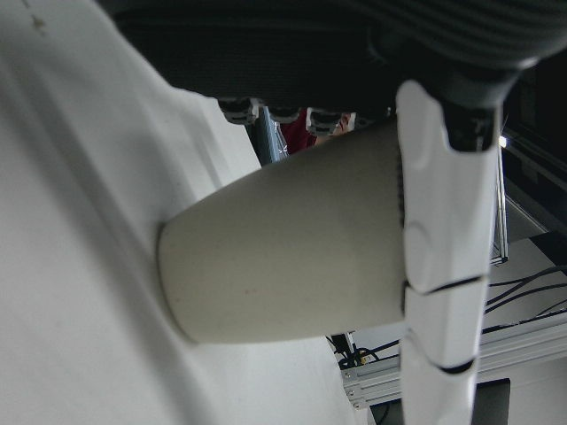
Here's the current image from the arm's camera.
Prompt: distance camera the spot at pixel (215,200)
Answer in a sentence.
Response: The spot at pixel (215,200) has a depth from the camera of 141 mm.

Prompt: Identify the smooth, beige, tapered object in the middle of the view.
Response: It is a cup.

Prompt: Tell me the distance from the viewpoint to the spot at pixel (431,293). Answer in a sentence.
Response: From the viewpoint of this photo, the spot at pixel (431,293) is 93 mm away.

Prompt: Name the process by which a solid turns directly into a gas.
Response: Sublimation

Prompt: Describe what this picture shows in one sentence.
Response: A tilted close-up shows a robotic hand with black and white parts around a beige cup over a pale surface, with cables and a metal rail in the background.

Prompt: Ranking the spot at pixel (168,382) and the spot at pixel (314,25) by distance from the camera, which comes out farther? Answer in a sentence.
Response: Comparing the spot at pixel (168,382) with the spot at pixel (314,25), the object at greater depth is the spot at pixel (168,382).

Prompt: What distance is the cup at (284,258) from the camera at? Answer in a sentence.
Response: The cup at (284,258) appears at a camera distance of 117 mm.

